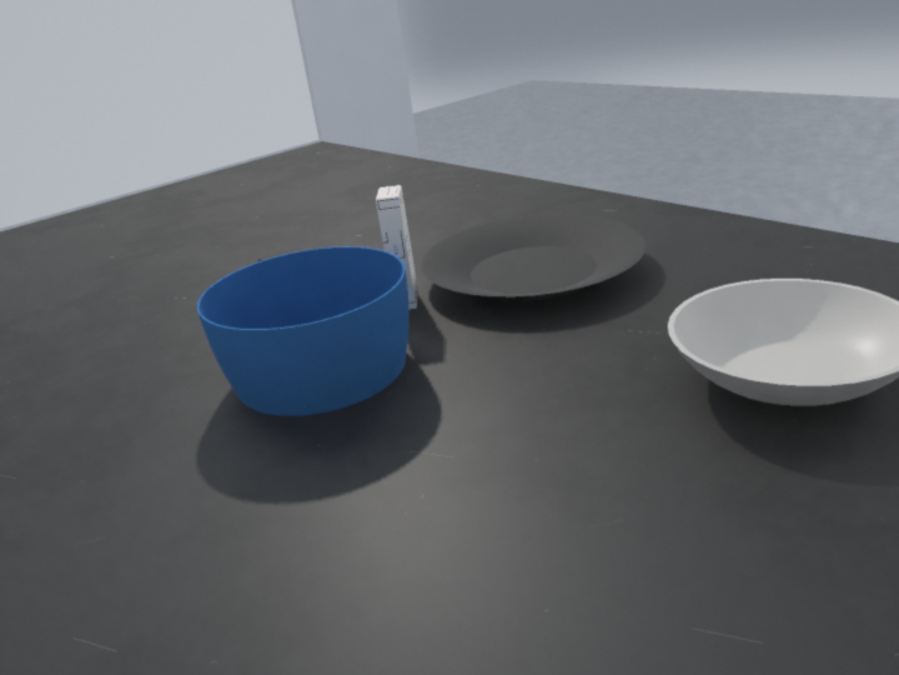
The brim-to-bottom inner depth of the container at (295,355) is 2.2 inches.
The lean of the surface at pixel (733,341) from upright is 62°.
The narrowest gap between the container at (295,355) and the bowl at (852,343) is 5.9 inches.
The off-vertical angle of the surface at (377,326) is 4°.
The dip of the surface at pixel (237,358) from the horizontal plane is 84°.
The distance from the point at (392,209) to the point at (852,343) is 11.6 inches.
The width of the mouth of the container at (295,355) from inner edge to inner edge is 4.8 inches.
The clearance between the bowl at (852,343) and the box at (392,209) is 7.6 inches.
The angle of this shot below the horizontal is 26°.
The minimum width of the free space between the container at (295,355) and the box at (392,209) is 1.1 inches.
